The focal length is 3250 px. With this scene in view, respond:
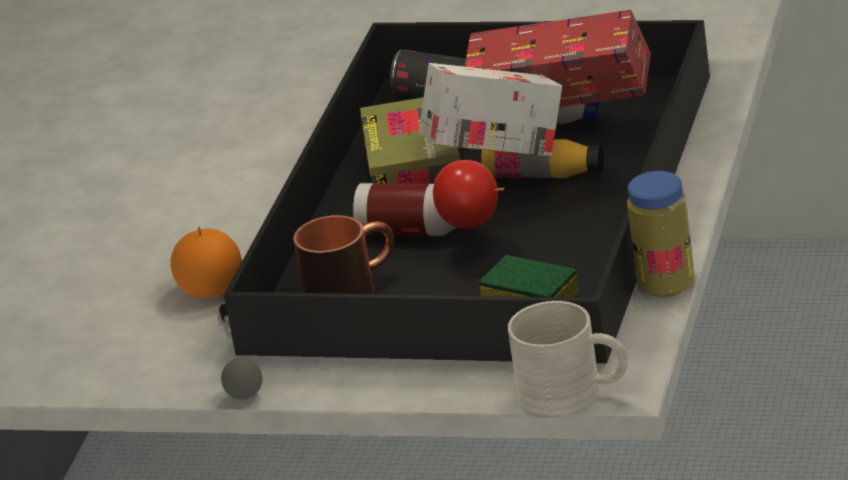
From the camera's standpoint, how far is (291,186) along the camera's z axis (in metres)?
3.559

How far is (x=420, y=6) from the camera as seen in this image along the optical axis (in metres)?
4.048

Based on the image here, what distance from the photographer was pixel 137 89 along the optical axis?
13.001 ft

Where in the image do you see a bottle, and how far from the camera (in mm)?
(539, 166), 3607 mm

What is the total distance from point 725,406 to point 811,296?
0.305m

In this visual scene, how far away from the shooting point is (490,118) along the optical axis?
3522 millimetres

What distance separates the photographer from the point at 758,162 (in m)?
4.955

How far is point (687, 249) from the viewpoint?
3.370 m

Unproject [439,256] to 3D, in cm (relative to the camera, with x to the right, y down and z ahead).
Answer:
(1.7, 1.8, 351.9)

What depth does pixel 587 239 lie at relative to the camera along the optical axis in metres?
3.506

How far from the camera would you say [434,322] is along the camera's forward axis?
10.905ft

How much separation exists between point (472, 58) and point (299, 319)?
16.95 inches

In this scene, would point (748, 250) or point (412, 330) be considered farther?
point (748, 250)

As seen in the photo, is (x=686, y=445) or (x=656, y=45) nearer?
(x=656, y=45)

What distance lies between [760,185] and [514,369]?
179.9 centimetres

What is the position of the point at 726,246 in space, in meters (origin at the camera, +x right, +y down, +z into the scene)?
(0.468, 0.010, 5.024)

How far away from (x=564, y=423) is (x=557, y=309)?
116 millimetres

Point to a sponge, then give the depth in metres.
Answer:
(529, 279), 3.386 metres

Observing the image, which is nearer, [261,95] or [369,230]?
[369,230]
